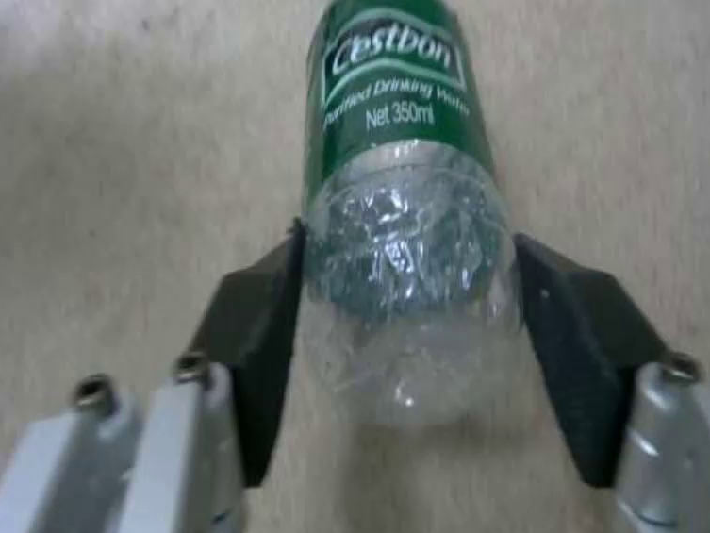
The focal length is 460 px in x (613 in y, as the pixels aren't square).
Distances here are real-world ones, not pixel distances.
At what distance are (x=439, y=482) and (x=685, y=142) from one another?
117mm

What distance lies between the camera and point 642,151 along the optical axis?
14.9cm

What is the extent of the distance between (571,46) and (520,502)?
13.0 cm

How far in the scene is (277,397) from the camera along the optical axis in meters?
0.097

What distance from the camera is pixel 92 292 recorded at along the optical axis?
6.57 inches

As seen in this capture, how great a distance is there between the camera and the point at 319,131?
0.437 ft

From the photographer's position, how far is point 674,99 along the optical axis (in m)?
0.155

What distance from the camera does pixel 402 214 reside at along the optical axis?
0.111 m

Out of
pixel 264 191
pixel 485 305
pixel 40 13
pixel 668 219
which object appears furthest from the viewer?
pixel 40 13

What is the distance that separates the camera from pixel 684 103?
15.4cm

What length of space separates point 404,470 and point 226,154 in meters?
0.113

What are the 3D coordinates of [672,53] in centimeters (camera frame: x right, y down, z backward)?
(11.7, -5.9, -16.4)

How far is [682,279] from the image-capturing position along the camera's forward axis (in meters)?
0.128

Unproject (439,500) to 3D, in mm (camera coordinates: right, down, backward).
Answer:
(23, 48, -124)

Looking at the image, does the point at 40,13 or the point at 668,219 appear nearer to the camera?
the point at 668,219

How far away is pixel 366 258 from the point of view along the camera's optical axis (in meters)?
0.112

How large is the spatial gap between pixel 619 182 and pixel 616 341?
78 mm

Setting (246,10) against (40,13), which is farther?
(40,13)

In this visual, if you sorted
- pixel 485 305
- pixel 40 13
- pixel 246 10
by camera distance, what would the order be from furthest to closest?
pixel 40 13 > pixel 246 10 > pixel 485 305

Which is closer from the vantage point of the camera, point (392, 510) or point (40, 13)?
point (392, 510)

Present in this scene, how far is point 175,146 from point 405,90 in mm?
110

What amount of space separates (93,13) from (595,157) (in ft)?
0.817

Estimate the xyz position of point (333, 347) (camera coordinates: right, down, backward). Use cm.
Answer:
(-0.6, 1.6, -12.0)
